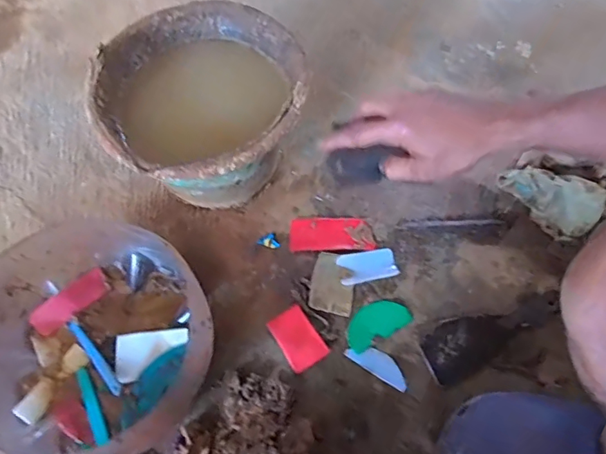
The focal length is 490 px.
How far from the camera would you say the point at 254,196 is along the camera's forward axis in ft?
2.239

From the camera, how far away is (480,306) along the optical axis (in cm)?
60.7

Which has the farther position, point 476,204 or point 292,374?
point 476,204

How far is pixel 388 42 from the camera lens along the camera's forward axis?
0.829 meters

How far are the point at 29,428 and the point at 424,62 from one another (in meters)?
0.739

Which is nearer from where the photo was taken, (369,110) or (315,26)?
(369,110)

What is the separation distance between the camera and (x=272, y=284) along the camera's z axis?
62.7 centimetres

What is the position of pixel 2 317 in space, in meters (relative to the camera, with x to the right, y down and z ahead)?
(-0.336, 0.101, 0.552)

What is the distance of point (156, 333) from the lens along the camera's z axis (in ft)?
1.882

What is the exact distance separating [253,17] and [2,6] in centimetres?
53.7

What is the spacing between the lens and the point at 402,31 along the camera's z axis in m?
0.839

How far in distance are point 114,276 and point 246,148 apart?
0.244m

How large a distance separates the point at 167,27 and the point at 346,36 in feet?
1.036

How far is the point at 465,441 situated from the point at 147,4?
2.744 ft

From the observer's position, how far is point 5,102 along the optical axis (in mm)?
780

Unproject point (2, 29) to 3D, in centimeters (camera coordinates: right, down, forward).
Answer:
(-51.2, -33.7, 84.9)

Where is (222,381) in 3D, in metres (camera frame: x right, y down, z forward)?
(-0.094, 0.180, 0.574)

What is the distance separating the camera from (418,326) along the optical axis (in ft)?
1.968

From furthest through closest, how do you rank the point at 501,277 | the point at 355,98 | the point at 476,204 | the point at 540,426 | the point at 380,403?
the point at 355,98 > the point at 476,204 > the point at 501,277 > the point at 380,403 > the point at 540,426

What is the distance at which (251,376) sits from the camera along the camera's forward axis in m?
0.564

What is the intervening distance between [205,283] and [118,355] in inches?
5.18

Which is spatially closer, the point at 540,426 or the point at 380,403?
the point at 540,426

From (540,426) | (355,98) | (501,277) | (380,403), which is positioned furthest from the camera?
(355,98)
